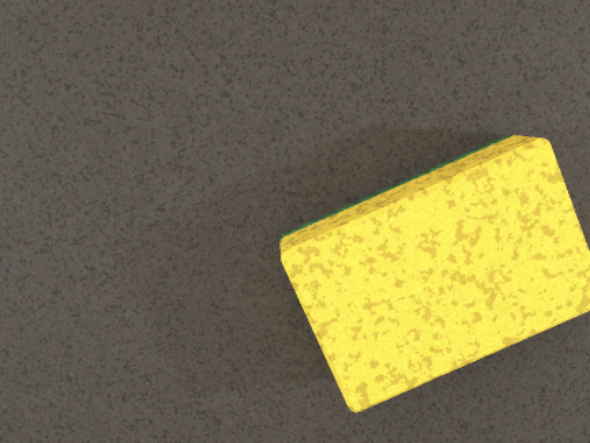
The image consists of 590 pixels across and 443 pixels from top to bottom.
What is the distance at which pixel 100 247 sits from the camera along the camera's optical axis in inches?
10.61

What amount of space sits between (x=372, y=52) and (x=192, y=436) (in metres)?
0.193

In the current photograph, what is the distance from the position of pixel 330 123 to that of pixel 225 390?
0.431 feet

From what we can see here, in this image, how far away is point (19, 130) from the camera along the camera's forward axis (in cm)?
25.9

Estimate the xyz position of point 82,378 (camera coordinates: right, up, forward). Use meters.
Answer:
(-0.096, -0.071, 0.280)

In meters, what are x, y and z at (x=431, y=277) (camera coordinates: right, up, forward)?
(0.054, -0.022, 0.240)

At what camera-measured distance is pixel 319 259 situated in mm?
237

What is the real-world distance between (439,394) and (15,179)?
21.4 centimetres

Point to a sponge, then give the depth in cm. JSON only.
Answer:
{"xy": [442, 269], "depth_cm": 24.0}

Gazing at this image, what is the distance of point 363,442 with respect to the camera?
0.291m

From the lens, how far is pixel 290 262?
0.237 meters

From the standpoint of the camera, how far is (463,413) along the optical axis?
291 mm

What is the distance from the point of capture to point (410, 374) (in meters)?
0.247

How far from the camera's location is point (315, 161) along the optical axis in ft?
0.873
